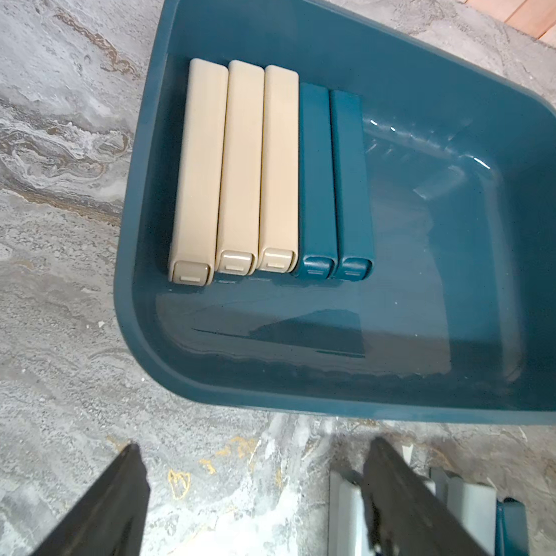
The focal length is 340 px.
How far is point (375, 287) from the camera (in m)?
0.267
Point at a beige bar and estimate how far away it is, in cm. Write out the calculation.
Pixel: (203, 138)
Opposite edges: (189, 284), (211, 63)
Span in pixels = √((211 - 189)² + (284 - 63)²) = 222 px
True span ≈ 14.0 cm
Depth = focal length × true span / span in pixels = 340 × 14.0 / 222 = 21.4 cm
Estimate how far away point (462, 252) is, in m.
0.301
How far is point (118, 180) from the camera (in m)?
0.230
